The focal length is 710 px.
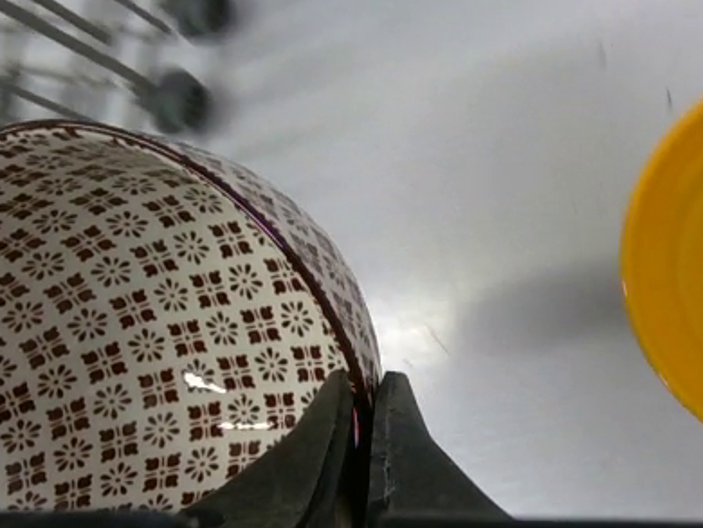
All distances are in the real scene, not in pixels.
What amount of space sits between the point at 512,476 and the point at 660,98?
17.2cm

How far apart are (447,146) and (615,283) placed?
0.099 m

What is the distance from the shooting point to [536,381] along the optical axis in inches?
11.78

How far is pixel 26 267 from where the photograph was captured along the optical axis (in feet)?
0.578

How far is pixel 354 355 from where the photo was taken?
0.127 metres

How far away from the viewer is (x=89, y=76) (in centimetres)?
40.7

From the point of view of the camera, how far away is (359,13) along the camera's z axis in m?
0.359

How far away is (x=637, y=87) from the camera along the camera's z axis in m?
0.297

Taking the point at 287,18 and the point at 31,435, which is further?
the point at 287,18

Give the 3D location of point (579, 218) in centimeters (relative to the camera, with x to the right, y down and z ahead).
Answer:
(9.8, -1.9, 30.0)

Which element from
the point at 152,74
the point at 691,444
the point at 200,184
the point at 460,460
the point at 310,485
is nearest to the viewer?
the point at 310,485

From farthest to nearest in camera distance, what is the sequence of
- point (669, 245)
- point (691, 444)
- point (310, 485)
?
1. point (691, 444)
2. point (669, 245)
3. point (310, 485)

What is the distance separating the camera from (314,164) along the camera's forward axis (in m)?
0.360

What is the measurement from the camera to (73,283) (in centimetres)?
18.3

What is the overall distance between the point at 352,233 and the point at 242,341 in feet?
0.537

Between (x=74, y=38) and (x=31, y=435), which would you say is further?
(x=74, y=38)

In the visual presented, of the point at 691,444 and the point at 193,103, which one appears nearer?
the point at 691,444

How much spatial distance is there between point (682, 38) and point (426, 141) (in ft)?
0.385

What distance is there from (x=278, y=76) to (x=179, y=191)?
22.0 centimetres

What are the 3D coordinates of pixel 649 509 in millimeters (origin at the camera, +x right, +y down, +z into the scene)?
(120, 99, 273)

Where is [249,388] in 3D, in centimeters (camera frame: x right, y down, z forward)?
(-2.7, 3.3, 19.0)

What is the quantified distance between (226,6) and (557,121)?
0.190m

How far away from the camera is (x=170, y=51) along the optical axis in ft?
1.327
